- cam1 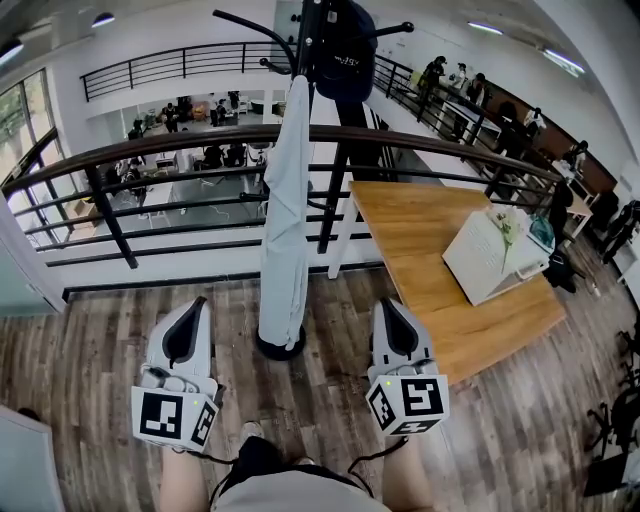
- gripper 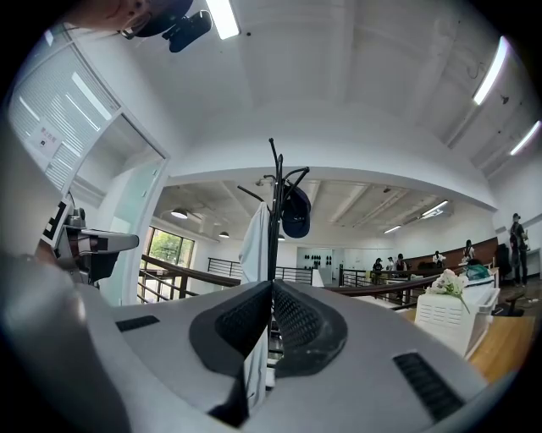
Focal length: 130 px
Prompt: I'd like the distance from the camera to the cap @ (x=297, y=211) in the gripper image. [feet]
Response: 2.0

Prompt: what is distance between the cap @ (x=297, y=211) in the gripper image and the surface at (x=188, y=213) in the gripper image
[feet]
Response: 14.2

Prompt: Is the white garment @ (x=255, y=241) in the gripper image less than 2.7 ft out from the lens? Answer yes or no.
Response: Yes.

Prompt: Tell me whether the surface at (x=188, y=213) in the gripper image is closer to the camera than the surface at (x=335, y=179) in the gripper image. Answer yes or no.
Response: No.

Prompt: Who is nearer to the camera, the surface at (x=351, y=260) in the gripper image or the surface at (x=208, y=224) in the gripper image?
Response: surface at (x=208, y=224) in the gripper image

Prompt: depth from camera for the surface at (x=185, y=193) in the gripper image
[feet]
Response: 13.5

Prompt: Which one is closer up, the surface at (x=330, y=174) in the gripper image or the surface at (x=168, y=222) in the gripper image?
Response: surface at (x=330, y=174) in the gripper image

